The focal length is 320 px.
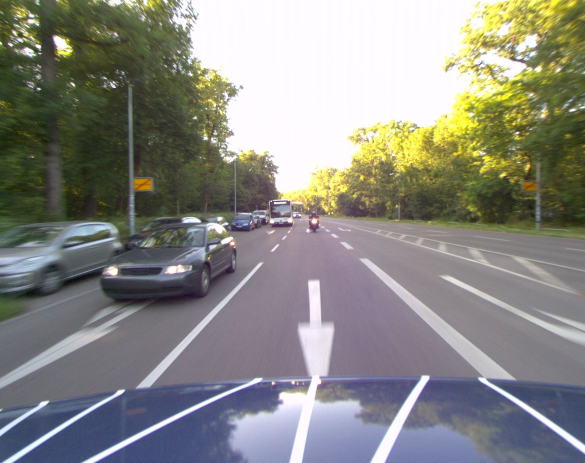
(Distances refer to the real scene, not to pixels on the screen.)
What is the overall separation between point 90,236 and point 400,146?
5487cm

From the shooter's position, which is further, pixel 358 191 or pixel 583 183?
pixel 358 191

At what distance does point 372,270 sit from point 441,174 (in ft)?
111

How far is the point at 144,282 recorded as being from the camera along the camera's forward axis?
5765 mm

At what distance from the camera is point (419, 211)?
39.9 metres

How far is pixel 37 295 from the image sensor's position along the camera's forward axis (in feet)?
22.4

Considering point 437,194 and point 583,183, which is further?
point 437,194

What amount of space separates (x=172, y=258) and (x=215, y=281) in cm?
121

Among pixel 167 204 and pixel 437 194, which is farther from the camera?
pixel 437 194

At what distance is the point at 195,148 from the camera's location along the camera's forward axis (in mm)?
21128

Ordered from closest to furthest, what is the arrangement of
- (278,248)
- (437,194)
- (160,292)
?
1. (160,292)
2. (278,248)
3. (437,194)

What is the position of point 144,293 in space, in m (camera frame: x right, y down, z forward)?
(-2.37, 1.00, 5.57)

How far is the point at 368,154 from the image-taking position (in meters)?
66.4

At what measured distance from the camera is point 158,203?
30.8m

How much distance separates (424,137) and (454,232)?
3133cm

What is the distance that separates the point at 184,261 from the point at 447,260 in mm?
7915

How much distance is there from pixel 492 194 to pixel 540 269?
70.6 feet

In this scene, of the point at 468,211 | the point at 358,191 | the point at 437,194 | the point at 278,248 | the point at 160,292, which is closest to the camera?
the point at 160,292

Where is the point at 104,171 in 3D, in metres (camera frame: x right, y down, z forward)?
(-10.73, -3.55, 19.55)

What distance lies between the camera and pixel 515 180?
2539 cm

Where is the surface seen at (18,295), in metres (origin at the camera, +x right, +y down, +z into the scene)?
(-5.07, 1.17, 6.58)

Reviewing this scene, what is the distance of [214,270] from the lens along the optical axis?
23.1 ft

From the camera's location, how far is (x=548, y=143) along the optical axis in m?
15.2
